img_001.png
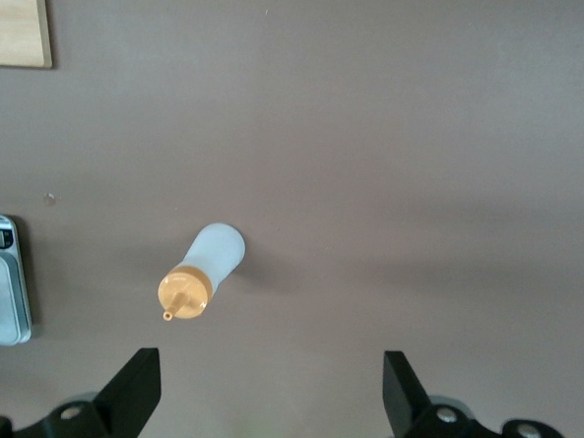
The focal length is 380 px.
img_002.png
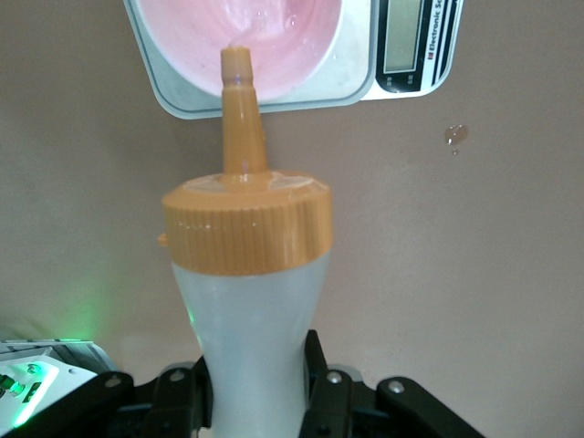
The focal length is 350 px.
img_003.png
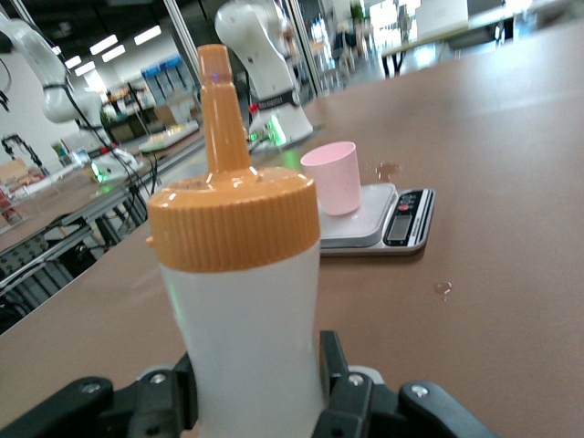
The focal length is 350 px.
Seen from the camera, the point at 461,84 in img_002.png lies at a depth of 263 mm.
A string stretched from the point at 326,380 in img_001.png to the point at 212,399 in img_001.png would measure 190 mm.
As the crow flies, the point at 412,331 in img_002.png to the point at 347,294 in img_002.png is 117 mm.
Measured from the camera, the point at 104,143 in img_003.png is 1587 mm away.
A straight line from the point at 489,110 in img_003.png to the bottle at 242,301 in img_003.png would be 827 mm long.
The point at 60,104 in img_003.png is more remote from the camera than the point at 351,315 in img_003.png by 1095 mm.
